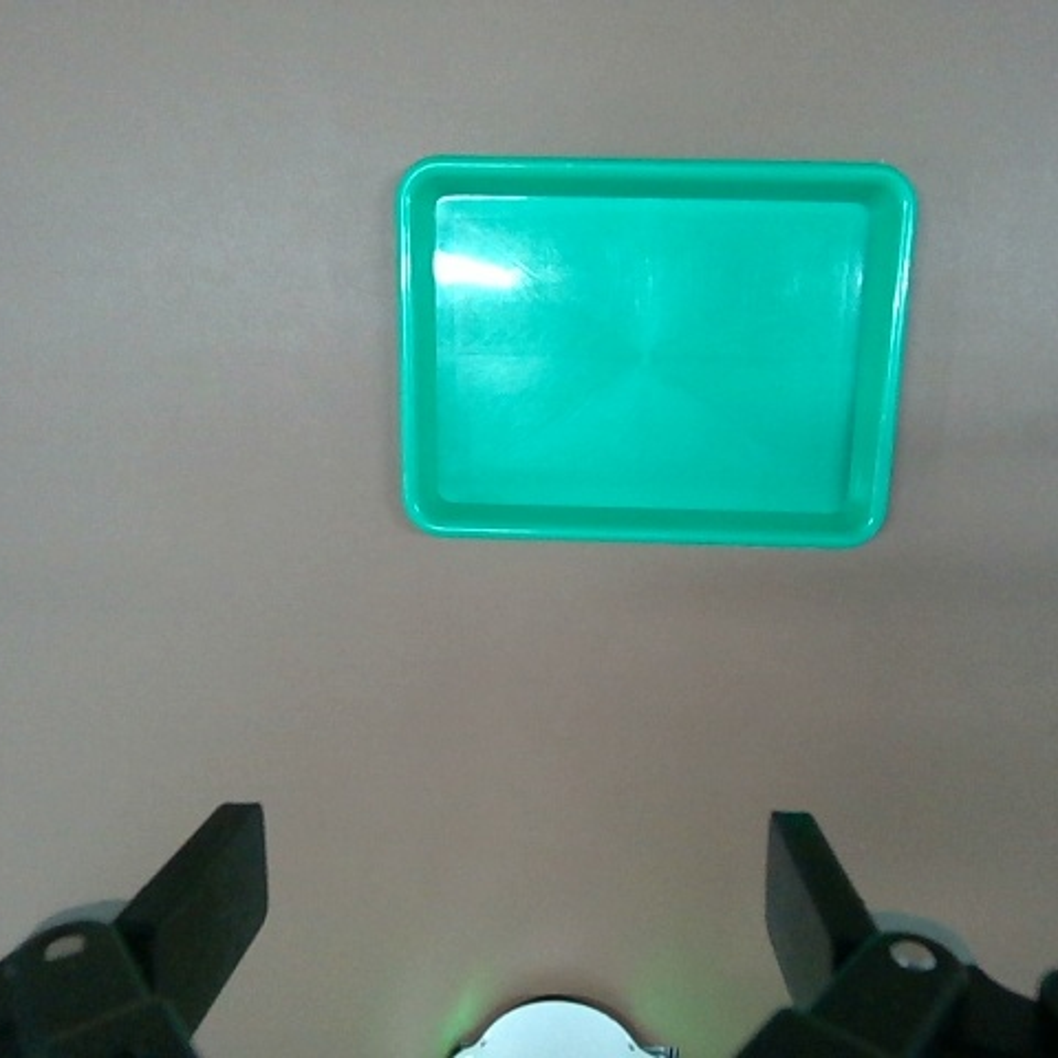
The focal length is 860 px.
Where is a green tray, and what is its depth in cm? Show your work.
Location: (655, 347)
Endpoints: (402, 348), (900, 355)
Apparent size = √((900 - 402)² + (355 - 348)²) = 498 px
Actual size ≈ 33.4 cm
Depth = focal length × actual size / apparent size = 860 × 33.4 / 498 = 57.7 cm
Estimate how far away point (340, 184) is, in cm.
57.6
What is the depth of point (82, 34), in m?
0.559
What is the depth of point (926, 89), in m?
0.552
